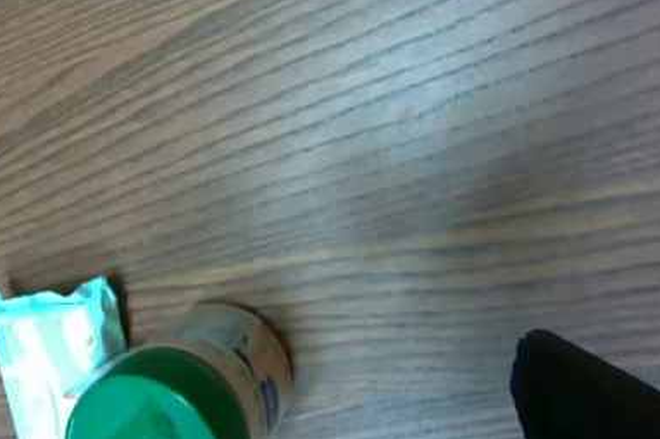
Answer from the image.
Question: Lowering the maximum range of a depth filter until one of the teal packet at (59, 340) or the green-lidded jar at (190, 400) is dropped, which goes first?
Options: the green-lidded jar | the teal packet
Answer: the teal packet

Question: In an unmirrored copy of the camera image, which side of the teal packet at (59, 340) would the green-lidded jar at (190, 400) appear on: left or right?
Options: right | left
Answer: right

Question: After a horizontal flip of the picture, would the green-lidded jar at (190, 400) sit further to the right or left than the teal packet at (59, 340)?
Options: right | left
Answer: left

